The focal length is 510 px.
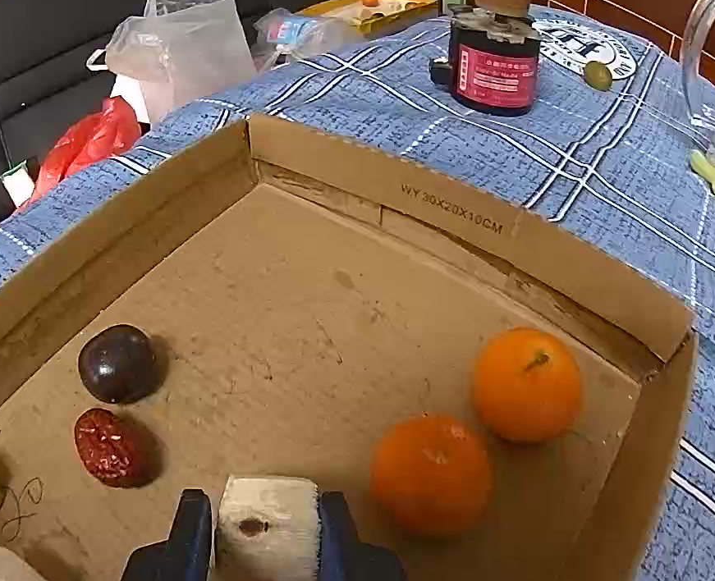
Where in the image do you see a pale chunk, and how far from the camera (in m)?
(268,530), 0.101 m

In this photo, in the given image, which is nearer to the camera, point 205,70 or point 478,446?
point 478,446

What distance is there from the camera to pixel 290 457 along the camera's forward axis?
14.7cm

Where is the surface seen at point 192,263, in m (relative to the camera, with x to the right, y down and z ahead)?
(-0.069, -0.013, 0.204)

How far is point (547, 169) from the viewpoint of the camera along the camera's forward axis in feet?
0.84

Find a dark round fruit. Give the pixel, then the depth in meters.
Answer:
[117,363], 0.148 meters

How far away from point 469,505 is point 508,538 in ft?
0.09

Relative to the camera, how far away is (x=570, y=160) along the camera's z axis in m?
0.27

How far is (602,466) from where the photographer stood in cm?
14.7

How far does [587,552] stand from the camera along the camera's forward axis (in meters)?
0.12

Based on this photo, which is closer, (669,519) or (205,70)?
(669,519)

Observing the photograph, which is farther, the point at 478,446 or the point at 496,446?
the point at 496,446

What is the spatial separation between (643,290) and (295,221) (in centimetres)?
14.5

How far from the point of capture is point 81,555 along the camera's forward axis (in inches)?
4.69

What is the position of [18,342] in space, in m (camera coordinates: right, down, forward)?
(-0.127, 0.016, 0.158)

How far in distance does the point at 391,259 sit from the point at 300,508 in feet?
0.39

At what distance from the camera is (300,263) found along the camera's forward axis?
203 millimetres

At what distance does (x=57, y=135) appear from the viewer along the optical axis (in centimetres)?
78.5

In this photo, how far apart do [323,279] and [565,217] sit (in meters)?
0.12
